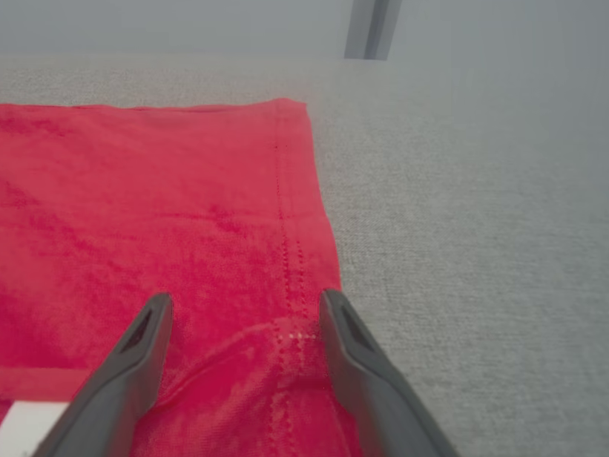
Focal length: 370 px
The depth of the surface at (297, 236) is 14 cm.
Seen from the camera, the surface at (521, 369) lies at a depth of 11 cm.
Measured from the camera, the surface at (500, 237) is 16 cm away.
